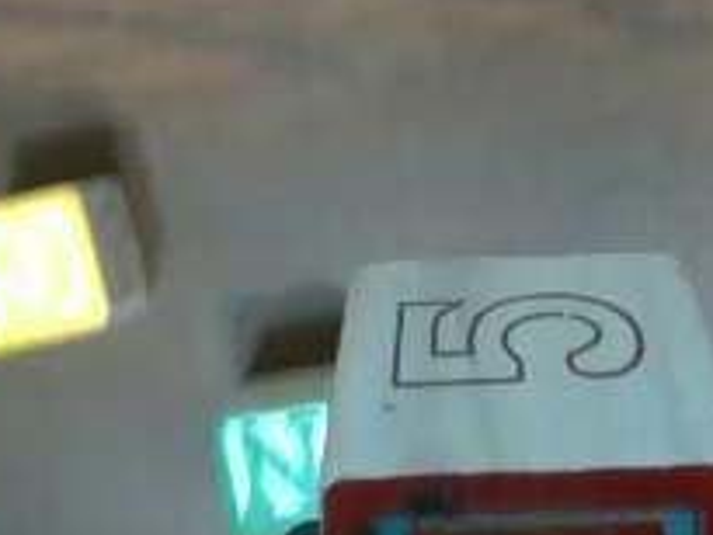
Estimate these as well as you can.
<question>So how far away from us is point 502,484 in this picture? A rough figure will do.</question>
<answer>8 cm</answer>
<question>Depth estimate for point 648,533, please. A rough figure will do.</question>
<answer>8 cm</answer>
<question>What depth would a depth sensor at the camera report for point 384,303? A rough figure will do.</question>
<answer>10 cm</answer>
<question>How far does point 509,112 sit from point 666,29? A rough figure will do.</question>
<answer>4 cm</answer>
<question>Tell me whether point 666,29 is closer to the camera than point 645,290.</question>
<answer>no</answer>
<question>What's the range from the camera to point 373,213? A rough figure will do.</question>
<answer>28 cm</answer>
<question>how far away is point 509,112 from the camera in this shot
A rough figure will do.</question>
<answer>27 cm</answer>
